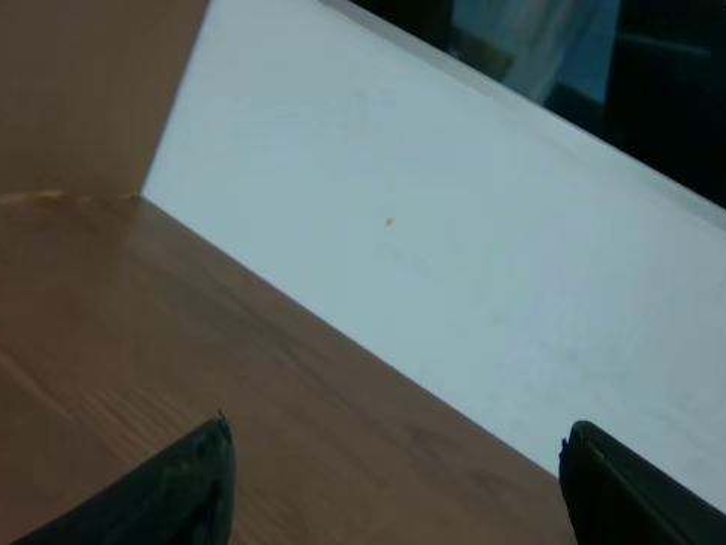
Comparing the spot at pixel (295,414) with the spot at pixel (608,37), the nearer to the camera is the spot at pixel (295,414).
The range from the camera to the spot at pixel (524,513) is 20 inches.
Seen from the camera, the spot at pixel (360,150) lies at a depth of 25 inches.
